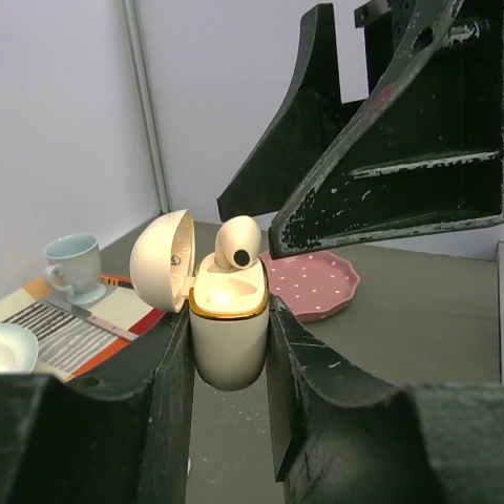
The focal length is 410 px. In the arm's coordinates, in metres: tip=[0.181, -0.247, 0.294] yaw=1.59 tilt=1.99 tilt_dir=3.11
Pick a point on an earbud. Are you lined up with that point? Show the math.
Earbud: pixel (237, 238)
Spot straight below the gripper: (230, 305)
Error right in the picture ≈ 0.006 m
Error up in the picture ≈ -0.006 m (as if seen from straight overhead; perspective puts the point's pixel above the landing spot)
Picture right, in the arm's axes = (cos(yaw), sin(yaw)) = (cos(1.59), sin(1.59)) = (-0.019, 1.000)
Picture up, in the arm's axes = (-sin(yaw), cos(yaw)) = (-1.000, -0.019)
Move = error right × picture right + error up × picture up = 0.006 × (-0.019, 1.000) + (-0.006) × (-1.000, -0.019) = (0.006, 0.006) m
Target = tip + move = (0.181, -0.247) + (0.006, 0.006) = (0.187, -0.241) m
Distance to move = √(0.006² + 0.006²) = 0.008 m
Lined up (within 0.02 m)? 0.008 < 0.02, so yes
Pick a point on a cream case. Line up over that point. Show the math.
Cream case: pixel (226, 291)
Spot straight below the gripper: (230, 305)
Error right in the picture ≈ 0.002 m
Error up in the picture ≈ -0.025 m (as if seen from straight overhead; perspective puts the point's pixel above the landing spot)
Picture right, in the arm's axes = (cos(yaw), sin(yaw)) = (cos(1.59), sin(1.59)) = (-0.019, 1.000)
Picture up, in the arm's axes = (-sin(yaw), cos(yaw)) = (-1.000, -0.019)
Move = error right × picture right + error up × picture up = 0.002 × (-0.019, 1.000) + (-0.025) × (-1.000, -0.019) = (0.025, 0.002) m
Target = tip + move = (0.181, -0.247) + (0.025, 0.002) = (0.206, -0.245) m
Distance to move = √(0.025² + 0.002²) = 0.025 m
Lined up before the move (within 0.02 m)? 0.025 ≥ 0.02, so no
